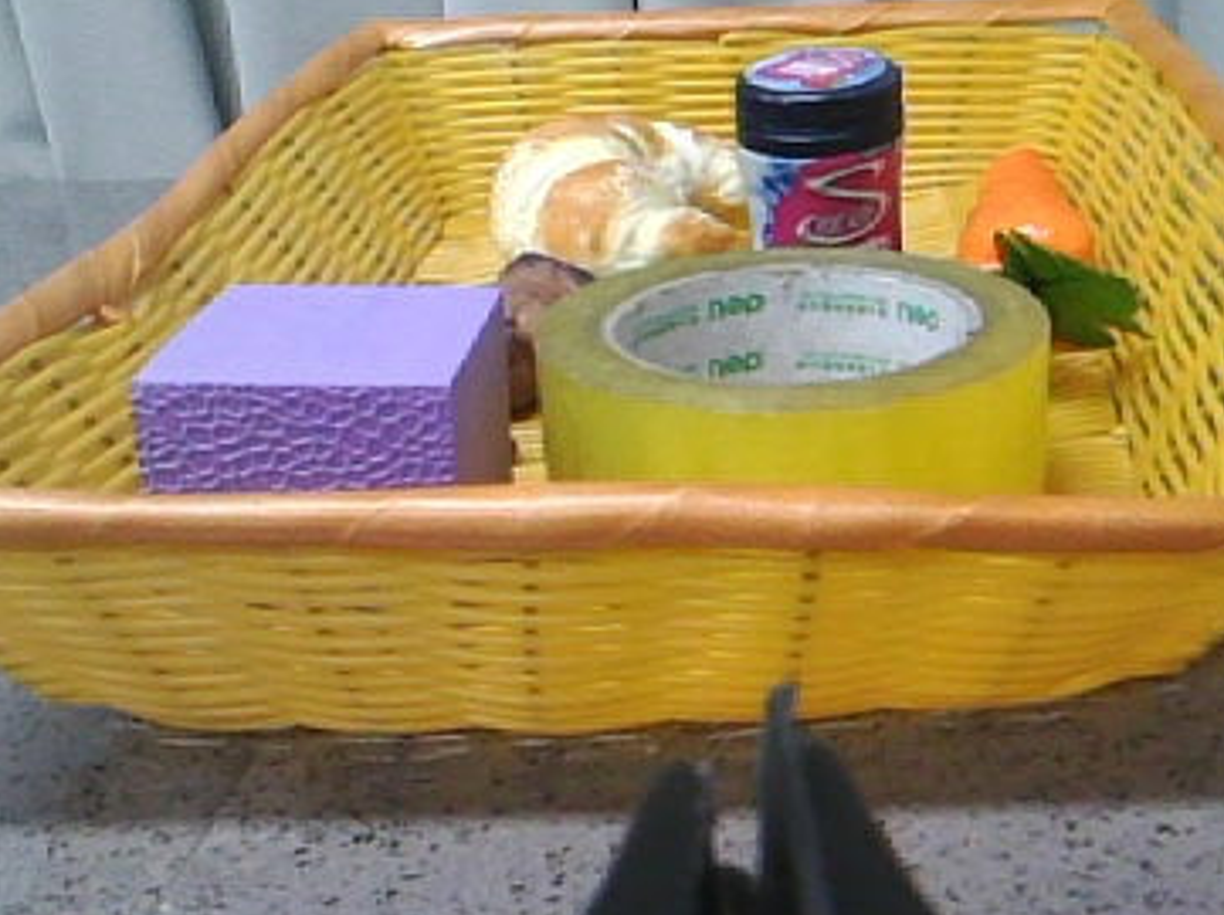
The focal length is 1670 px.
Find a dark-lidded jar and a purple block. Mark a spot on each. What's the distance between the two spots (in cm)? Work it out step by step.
Dark-lidded jar: pixel (825, 154), depth ≈ 45.8 cm
Purple block: pixel (323, 384), depth ≈ 31.1 cm
Gap across the image ≈ 12.3 cm
Depth gap = 45.8 − 31.1 = 14.7 cm
Straight-line distance = √(gap across the image² + depth gap²) = √(12.3² + 14.7²) = 19.2 cm
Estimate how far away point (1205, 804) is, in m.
0.286
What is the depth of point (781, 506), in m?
0.260
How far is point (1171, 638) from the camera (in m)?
0.296
